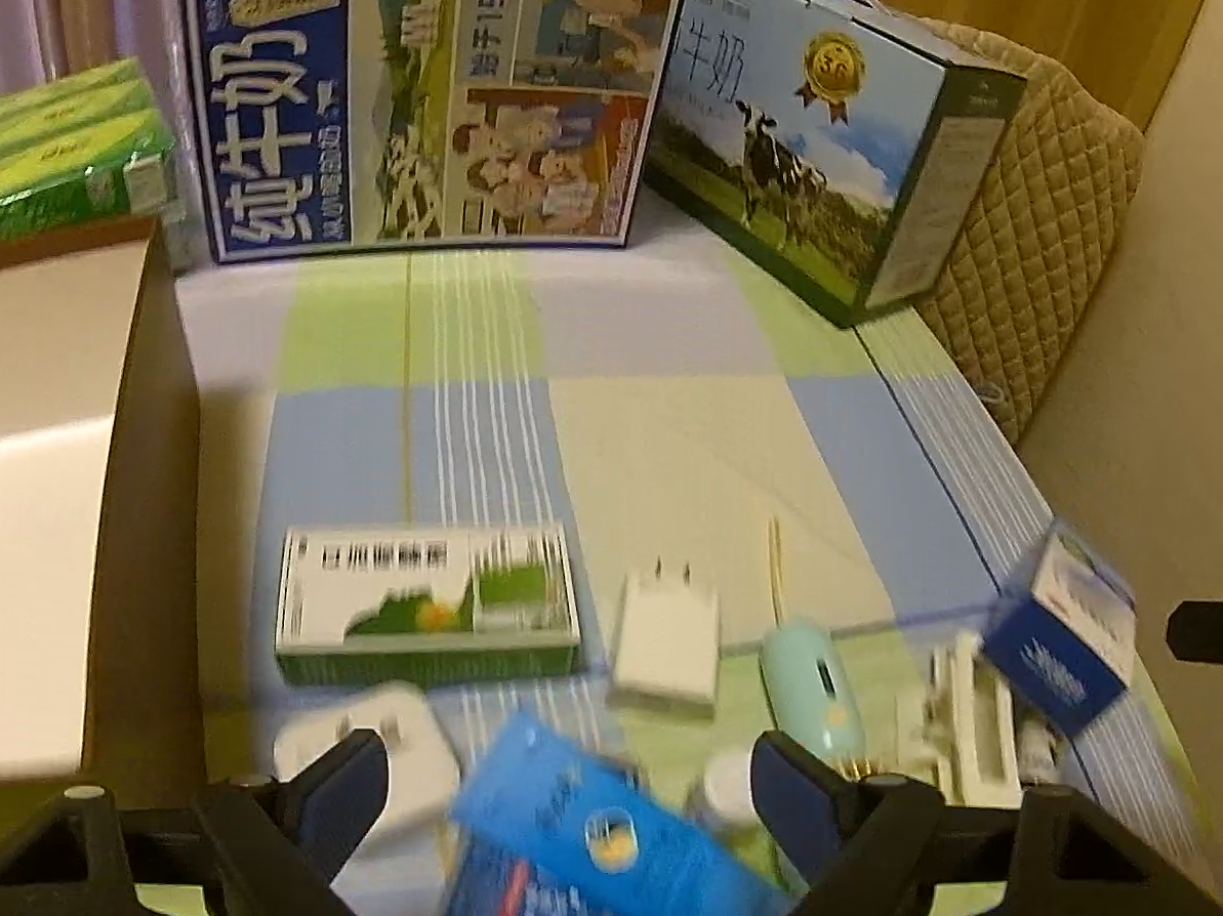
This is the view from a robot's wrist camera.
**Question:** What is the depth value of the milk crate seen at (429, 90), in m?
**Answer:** 0.374 meters from the camera.

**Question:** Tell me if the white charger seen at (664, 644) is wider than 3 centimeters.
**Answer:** yes

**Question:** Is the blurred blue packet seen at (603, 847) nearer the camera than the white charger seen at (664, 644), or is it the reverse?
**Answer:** It's the blurred blue packet.

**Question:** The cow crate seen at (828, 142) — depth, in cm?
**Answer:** The camera is 41.4 centimeters from the cow crate seen at (828, 142).

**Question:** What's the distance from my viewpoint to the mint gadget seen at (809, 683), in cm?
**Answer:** Roughly 28.8 centimeters.

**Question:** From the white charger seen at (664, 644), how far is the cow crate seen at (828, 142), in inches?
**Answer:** It's about 13.5 inches.

